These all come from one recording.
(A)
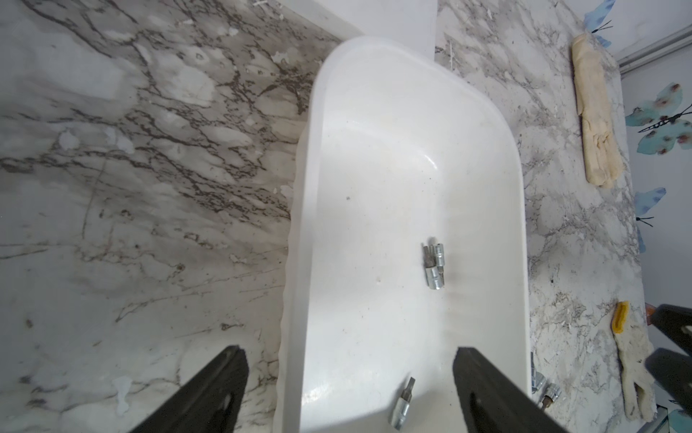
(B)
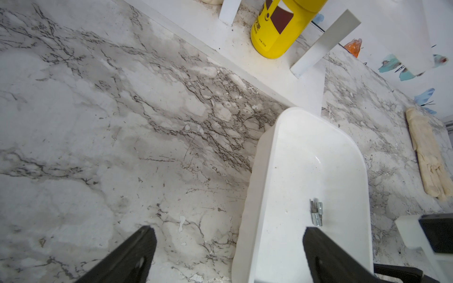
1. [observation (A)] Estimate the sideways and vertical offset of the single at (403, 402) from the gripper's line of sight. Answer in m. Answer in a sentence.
The offset is 0.04m right and 0.12m down.
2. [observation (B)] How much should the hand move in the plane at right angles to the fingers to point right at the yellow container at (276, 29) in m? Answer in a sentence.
The move is 0.07m right and 0.12m up.
